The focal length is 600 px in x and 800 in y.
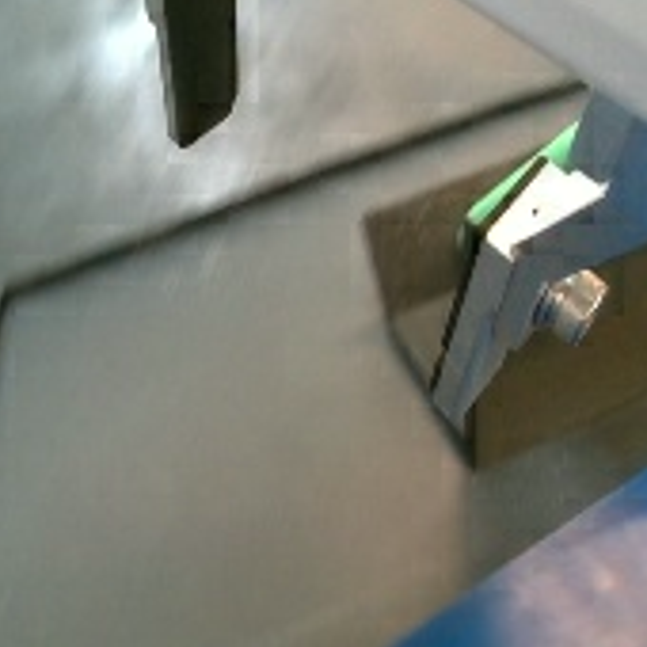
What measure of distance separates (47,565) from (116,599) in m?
0.036

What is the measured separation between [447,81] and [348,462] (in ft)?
0.885

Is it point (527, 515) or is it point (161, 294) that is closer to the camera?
point (527, 515)

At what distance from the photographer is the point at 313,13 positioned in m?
0.430

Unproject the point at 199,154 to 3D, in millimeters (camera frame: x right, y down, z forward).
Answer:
(-84, -85, 399)

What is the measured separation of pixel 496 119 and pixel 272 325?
0.226m

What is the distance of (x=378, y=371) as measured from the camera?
271mm

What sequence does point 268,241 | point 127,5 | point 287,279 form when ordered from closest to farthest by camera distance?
1. point 287,279
2. point 268,241
3. point 127,5

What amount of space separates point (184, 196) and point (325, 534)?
234 millimetres

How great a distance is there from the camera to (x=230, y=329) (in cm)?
31.3

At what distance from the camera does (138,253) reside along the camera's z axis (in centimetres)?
38.9

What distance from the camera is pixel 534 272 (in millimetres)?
108

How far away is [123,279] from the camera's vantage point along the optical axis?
368 mm

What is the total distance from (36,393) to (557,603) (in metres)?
0.263

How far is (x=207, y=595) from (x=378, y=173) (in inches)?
10.46

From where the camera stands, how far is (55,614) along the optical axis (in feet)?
0.675

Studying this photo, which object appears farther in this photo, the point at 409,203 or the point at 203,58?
the point at 409,203

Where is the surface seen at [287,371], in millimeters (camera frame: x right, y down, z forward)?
(-17, 17, 281)

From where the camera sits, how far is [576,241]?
0.341ft

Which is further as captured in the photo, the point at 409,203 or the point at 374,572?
the point at 409,203

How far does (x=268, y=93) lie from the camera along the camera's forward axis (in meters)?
0.413

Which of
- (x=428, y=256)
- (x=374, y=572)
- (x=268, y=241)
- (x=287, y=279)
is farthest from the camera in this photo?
(x=268, y=241)

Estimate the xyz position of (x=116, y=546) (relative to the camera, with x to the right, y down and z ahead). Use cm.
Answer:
(-8.1, 6.5, 22.4)
